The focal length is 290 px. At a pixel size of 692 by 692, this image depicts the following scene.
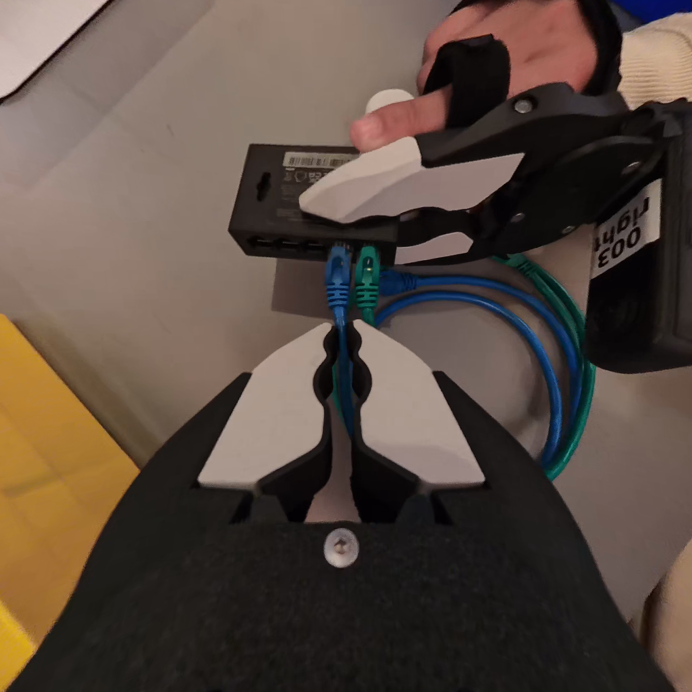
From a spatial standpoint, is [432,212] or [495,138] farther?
[432,212]

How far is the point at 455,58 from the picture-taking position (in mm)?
102

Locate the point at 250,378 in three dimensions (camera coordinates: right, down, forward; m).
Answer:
(-0.030, 0.010, 0.092)

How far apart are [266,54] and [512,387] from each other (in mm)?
305

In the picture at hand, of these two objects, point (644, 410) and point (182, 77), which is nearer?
point (644, 410)

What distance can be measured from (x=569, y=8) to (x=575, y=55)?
0.019m

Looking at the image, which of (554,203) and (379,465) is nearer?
(379,465)

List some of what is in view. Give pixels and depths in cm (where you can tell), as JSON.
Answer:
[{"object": "thin blue ethernet cord", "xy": [344, 374]}, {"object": "flat yellow cardboard box", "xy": [45, 430], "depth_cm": 15.9}, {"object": "thin green ethernet cord", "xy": [365, 288]}, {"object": "small black plastic switch box", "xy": [269, 194], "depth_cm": 14.5}]

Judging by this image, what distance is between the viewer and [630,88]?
157mm

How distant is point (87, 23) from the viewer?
0.222 meters

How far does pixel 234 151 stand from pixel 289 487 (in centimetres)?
24.1

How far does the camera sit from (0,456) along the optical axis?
13.1 centimetres

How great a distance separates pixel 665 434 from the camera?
7.78 inches

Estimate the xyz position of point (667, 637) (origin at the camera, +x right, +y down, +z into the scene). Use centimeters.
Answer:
(24.3, 22.1, 22.0)

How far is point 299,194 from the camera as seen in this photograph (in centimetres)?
14.4

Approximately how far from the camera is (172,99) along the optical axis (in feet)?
0.715

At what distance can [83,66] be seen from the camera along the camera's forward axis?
0.220 m

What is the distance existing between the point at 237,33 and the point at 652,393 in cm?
39.9
